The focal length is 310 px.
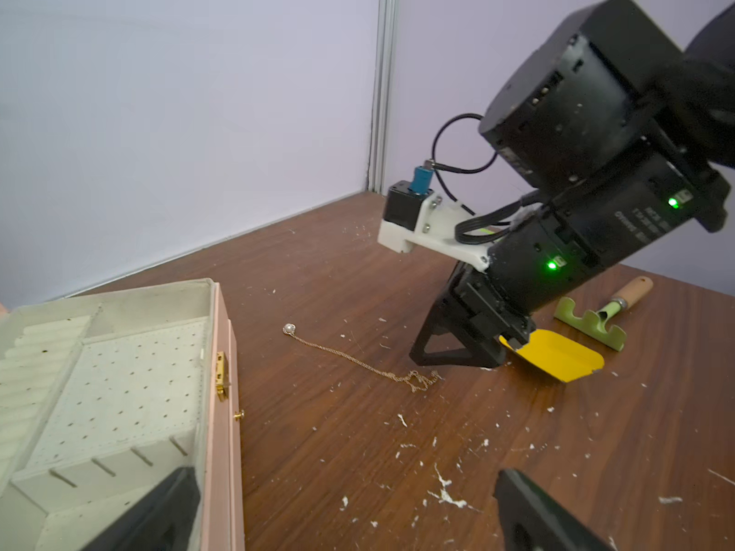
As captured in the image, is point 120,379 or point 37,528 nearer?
point 37,528

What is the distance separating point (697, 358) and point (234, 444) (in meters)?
0.487

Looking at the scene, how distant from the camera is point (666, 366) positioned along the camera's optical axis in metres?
0.355

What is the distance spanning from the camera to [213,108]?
0.487 metres

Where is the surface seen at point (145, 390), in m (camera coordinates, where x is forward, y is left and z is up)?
(0.207, 0.161, -0.079)

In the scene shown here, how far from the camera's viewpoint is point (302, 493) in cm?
21.7

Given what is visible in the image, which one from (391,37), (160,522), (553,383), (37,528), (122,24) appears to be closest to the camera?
(160,522)

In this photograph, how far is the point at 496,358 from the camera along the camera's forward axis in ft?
0.877

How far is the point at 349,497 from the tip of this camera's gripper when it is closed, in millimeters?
159

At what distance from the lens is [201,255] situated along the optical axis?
0.478 m

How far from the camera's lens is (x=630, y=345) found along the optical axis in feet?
1.243

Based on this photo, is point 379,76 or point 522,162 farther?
point 379,76

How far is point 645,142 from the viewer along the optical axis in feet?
0.615

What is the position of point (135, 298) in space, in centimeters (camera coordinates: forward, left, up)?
(26.6, 21.5, -2.0)

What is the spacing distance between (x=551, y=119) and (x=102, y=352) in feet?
1.144

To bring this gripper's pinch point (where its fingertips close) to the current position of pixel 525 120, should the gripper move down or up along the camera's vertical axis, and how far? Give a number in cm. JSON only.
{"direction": "up", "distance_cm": 13.5}

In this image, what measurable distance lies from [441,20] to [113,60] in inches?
22.45

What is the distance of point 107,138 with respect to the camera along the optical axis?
15.52 inches

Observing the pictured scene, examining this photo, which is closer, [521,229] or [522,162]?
[522,162]

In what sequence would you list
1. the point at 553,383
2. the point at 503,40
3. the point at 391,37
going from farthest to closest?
the point at 391,37
the point at 503,40
the point at 553,383

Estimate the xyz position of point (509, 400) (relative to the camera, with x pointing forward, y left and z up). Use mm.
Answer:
(299, -132, -111)

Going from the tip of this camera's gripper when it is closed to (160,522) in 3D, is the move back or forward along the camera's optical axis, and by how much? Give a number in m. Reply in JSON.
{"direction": "back", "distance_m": 0.027}

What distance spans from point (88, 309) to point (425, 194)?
31.4 centimetres

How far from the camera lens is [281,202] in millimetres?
647

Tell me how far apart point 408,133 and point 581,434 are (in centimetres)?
66.6

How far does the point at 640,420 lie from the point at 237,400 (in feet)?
1.204

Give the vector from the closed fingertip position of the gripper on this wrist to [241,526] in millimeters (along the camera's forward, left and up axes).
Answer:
(100, 76, -102)
